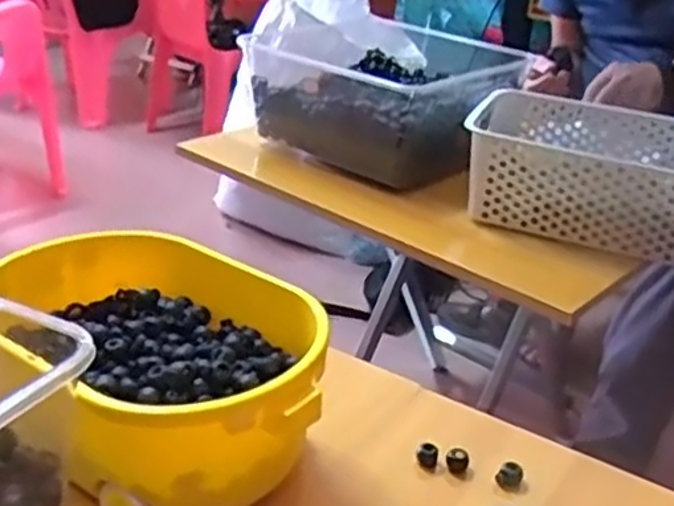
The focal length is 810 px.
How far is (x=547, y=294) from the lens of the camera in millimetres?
795

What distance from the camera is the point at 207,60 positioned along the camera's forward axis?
8.224ft

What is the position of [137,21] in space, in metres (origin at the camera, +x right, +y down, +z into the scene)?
(-0.664, -0.769, 2.738)

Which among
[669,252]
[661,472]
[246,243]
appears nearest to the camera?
[669,252]

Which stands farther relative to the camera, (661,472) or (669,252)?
(661,472)

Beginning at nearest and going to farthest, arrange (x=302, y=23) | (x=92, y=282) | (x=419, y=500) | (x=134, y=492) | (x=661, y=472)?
(x=134, y=492)
(x=419, y=500)
(x=92, y=282)
(x=661, y=472)
(x=302, y=23)

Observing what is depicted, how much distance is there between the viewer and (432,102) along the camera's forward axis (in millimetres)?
948

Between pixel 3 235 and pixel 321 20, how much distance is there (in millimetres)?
920

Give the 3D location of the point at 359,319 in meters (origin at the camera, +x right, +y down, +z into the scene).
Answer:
(0.047, 0.138, 1.673)

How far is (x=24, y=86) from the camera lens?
2.076 m

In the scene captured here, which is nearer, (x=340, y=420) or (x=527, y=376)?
(x=340, y=420)

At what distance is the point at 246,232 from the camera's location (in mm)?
2075

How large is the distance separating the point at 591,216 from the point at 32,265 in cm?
58.1

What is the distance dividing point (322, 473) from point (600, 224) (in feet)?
1.576

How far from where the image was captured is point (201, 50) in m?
2.575

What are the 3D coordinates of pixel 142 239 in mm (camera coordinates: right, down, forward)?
(-142, -10, 600)

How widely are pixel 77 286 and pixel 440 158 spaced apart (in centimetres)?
56.9

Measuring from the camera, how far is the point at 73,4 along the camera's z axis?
2560mm

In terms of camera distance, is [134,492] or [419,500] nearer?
[134,492]

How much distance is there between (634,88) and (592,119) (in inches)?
5.38

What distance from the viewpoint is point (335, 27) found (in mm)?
1733

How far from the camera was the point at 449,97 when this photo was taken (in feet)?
3.263

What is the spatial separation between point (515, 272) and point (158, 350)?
1.398 feet
